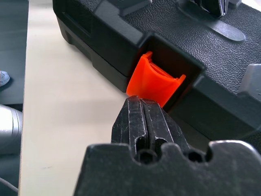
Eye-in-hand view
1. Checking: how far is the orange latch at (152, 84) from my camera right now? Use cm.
9.3 centimeters
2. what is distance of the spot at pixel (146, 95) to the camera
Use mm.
101 millimeters
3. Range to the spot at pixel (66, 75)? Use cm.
14.4 centimeters
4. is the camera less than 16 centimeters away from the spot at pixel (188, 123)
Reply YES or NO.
YES
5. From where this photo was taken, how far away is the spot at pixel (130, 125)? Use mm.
67 millimeters
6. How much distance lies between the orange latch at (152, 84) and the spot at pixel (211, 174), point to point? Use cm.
5.7 centimeters
